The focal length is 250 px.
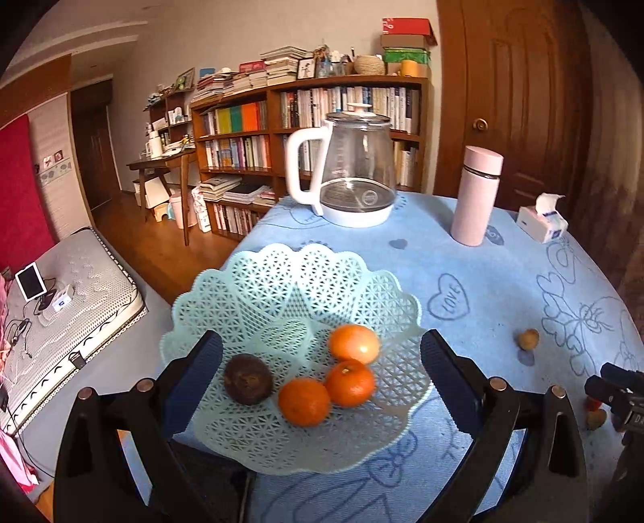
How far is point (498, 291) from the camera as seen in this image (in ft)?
0.90

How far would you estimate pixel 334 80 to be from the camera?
90.4 centimetres

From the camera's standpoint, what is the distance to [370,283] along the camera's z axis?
24.6 centimetres

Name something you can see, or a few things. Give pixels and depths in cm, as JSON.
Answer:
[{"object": "dark fruit", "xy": [248, 378], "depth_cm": 16.8}]

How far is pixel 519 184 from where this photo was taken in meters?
0.88

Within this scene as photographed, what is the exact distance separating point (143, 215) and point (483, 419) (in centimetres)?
325.2

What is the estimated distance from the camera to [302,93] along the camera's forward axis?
1.08 meters

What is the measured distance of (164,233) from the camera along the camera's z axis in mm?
2120

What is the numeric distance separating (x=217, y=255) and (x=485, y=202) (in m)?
1.78

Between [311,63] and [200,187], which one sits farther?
[200,187]

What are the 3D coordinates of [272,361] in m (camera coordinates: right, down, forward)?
(-0.042, 0.089, 0.208)

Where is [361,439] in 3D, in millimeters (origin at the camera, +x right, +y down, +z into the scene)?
(27, 115, 130)

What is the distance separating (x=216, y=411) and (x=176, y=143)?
2232 millimetres

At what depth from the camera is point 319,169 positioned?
0.39 m

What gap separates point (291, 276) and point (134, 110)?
4.15 m

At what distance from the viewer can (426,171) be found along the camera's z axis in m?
1.11

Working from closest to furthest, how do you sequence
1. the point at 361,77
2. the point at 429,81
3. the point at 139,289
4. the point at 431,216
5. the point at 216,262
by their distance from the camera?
the point at 431,216, the point at 429,81, the point at 361,77, the point at 139,289, the point at 216,262

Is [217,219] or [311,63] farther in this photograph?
[217,219]
